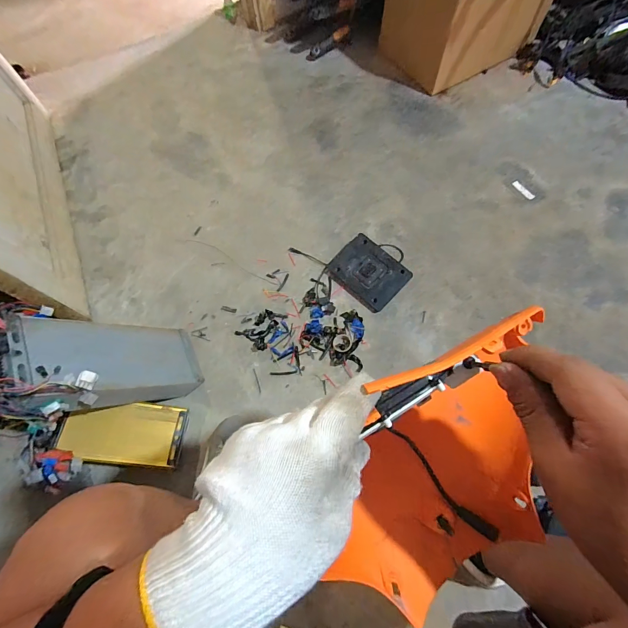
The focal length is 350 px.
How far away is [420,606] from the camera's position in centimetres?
25.6

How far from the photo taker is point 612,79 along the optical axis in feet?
3.568

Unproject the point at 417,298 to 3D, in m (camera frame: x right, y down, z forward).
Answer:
(0.260, -0.039, 0.864)

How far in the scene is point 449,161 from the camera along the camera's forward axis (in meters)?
0.988

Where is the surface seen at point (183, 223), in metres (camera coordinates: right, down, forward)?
(-0.358, -0.247, 0.944)

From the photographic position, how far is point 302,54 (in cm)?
118.5

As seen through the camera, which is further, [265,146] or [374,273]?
[265,146]

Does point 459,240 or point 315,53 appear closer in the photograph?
point 459,240

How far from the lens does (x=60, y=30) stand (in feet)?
5.036

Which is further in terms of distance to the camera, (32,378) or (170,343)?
(170,343)

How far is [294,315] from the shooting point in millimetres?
847

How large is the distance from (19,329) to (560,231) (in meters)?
1.145

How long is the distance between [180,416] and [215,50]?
119.5cm

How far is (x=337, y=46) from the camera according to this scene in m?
1.176

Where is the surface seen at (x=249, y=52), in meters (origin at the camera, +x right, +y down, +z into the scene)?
(-0.220, -0.889, 1.174)

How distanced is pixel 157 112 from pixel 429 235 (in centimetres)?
90.6

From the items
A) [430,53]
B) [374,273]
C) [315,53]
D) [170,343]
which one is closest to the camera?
[170,343]

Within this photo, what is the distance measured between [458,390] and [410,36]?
1181mm

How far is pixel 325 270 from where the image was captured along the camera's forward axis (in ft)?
2.905

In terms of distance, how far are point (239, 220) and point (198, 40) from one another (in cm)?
73.7

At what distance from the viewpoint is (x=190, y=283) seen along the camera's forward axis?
0.881 meters

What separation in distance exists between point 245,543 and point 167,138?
3.846 feet

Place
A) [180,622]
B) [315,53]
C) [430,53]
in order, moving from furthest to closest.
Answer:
1. [315,53]
2. [430,53]
3. [180,622]
